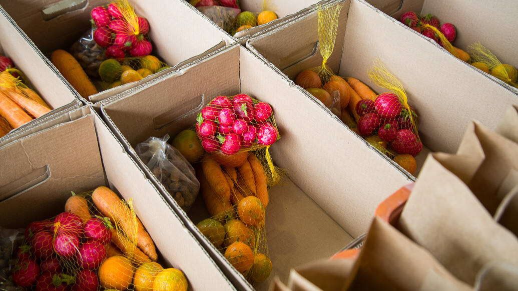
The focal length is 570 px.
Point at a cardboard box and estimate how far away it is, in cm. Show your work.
Pixel: (302, 151)
Edge pixels: (149, 84), (370, 218)
Span in pixels = sqrt((370 - 149)^2 + (218 - 84)^2) = 258 px
Real span ≈ 48.9 cm
Depth = focal length * real span / span in pixels = 570 * 48.9 / 258 = 108.0 cm
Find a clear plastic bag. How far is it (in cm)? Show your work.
Pixel: (170, 170)
Edge pixels: (146, 140), (193, 202)
Span in pixels = sqrt((193 - 146)^2 + (202 - 140)^2) = 78 px
Real span ≈ 14.3 cm
Depth = focal length * real span / span in pixels = 570 * 14.3 / 78 = 104.5 cm
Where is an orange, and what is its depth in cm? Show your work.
Pixel: (116, 273)
Edge pixels: (99, 280), (132, 266)
Span in pixels = sqrt((132 - 99)^2 + (280 - 266)^2) = 36 px
Real span ≈ 6.1 cm
Depth = focal length * real span / span in pixels = 570 * 6.1 / 36 = 96.6 cm
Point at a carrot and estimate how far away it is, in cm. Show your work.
Pixel: (123, 218)
Edge pixels: (95, 188), (157, 258)
Span in pixels = sqrt((157 - 95)^2 + (258 - 188)^2) = 94 px
Real span ≈ 16.8 cm
Depth = focal length * real span / span in pixels = 570 * 16.8 / 94 = 101.9 cm
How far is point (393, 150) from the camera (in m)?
1.19
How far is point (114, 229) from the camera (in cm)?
103.5
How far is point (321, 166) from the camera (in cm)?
107.8
